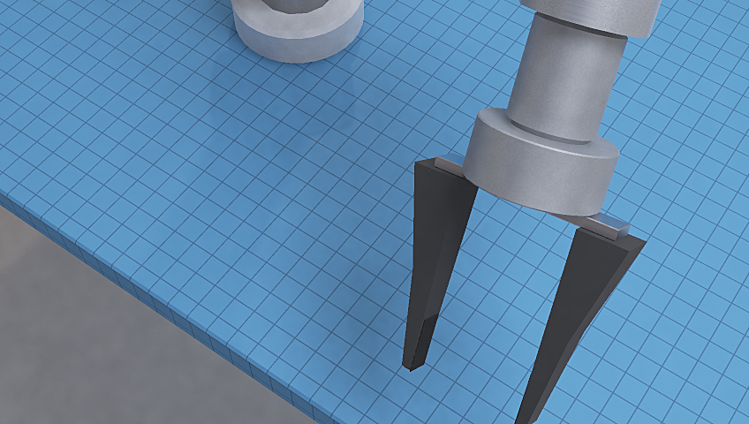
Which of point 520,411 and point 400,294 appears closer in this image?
point 520,411

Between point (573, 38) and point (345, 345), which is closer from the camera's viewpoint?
point (573, 38)

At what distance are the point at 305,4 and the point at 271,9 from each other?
0.028 meters

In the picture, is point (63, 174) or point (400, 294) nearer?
point (400, 294)

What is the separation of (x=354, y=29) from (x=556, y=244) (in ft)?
0.774

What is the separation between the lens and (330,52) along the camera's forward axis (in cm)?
78.7

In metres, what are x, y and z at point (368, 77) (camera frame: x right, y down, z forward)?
(-0.004, -0.104, 0.783)

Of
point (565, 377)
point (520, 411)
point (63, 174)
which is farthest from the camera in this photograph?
point (63, 174)

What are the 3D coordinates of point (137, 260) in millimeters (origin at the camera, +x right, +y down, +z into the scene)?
(-162, 33, 694)

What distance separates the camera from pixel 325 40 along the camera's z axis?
772 mm

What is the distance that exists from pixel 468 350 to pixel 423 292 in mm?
148

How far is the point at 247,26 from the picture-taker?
773 mm

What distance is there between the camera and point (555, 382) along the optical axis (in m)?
0.502

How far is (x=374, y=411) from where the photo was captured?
0.633 metres

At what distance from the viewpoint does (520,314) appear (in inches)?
26.33

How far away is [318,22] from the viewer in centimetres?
76.7

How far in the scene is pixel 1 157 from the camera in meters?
0.743

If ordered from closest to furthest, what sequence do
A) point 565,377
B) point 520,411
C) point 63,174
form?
point 520,411, point 565,377, point 63,174

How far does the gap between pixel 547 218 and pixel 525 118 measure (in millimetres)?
258

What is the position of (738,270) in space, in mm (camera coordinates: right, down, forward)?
(246, 40, 686)

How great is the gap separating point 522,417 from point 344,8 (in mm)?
388

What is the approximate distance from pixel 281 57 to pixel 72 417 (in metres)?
1.028

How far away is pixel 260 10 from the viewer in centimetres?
77.5
